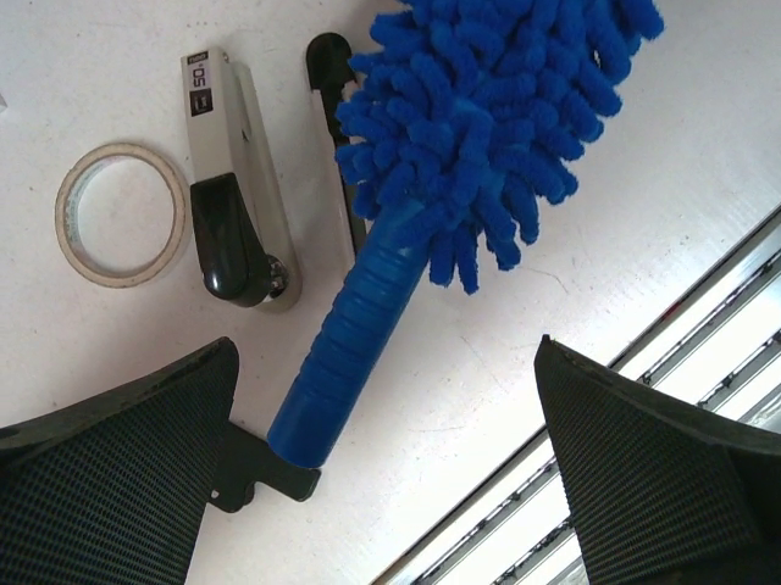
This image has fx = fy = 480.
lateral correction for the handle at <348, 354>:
left
